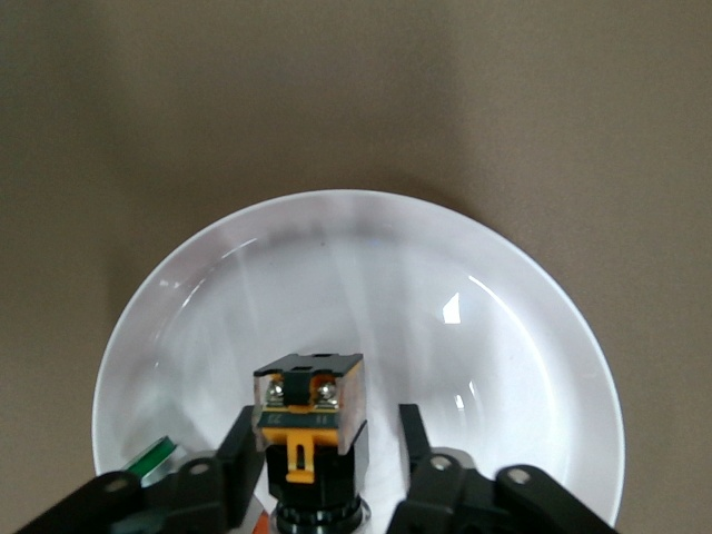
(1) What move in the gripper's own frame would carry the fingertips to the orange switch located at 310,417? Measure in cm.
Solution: Left by 0.4 centimetres, then up by 1.9 centimetres, then back by 3.2 centimetres
